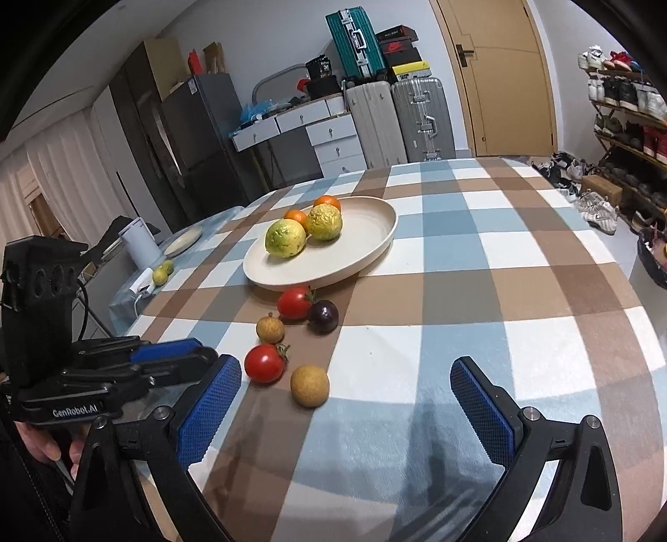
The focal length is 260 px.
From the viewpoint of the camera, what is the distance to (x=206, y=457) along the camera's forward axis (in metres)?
0.14

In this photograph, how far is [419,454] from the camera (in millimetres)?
118

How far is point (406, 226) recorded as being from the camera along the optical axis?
1.012 ft

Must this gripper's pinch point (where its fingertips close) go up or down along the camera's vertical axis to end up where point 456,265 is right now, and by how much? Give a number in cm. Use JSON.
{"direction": "up", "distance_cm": 5.8}

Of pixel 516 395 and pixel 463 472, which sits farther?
pixel 516 395

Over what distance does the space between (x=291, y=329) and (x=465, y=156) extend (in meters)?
2.38

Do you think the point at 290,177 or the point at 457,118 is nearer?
the point at 457,118

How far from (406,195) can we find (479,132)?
6.942 feet

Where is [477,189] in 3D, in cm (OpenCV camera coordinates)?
(20.8, -15.5, 34.1)

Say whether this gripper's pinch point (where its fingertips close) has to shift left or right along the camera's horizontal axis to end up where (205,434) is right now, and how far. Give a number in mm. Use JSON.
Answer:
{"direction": "left", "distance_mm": 51}

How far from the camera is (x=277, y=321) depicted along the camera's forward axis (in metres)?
0.21

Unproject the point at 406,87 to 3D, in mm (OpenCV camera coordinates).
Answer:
(397, -1300, 1239)

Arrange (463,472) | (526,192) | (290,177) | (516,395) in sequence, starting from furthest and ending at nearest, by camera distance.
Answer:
(290,177) → (526,192) → (516,395) → (463,472)

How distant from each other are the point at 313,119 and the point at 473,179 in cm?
159.6

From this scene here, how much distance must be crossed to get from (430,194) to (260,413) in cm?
36.9

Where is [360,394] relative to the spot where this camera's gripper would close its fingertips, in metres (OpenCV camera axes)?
(0.009, 0.034, 0.030)

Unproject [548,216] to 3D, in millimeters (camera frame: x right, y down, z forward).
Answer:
(263, -93, 243)

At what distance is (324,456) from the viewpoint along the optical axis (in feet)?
0.43

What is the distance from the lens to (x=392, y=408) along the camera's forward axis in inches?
5.72

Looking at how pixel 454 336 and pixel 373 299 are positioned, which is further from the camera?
pixel 373 299

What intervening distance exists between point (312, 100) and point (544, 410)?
1993 mm

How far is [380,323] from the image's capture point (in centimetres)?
20.2

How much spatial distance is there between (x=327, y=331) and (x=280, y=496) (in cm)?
13.6

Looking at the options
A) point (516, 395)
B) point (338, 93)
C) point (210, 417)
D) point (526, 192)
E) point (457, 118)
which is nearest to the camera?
point (210, 417)

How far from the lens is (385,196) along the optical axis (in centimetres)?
40.4

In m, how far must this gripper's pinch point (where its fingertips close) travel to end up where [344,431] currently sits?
0.05

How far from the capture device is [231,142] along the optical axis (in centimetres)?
175.5
